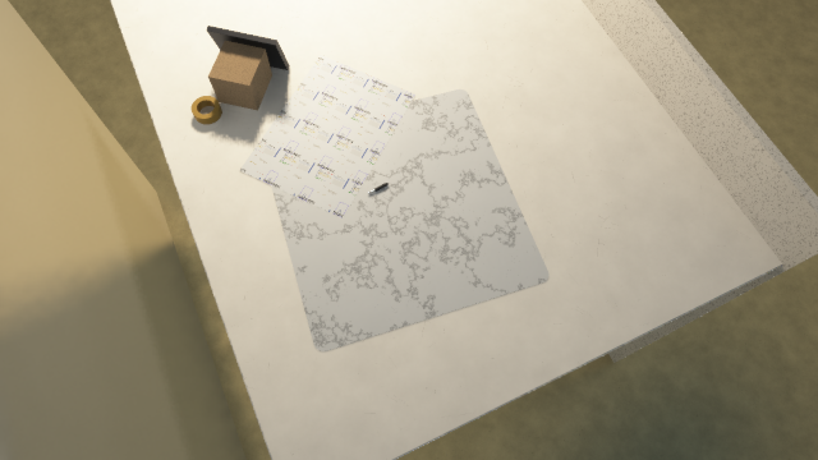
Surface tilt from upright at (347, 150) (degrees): 90
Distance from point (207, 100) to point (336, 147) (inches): 10.2
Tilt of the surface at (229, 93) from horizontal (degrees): 90
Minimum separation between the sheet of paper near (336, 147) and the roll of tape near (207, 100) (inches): 3.7
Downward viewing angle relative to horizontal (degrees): 66
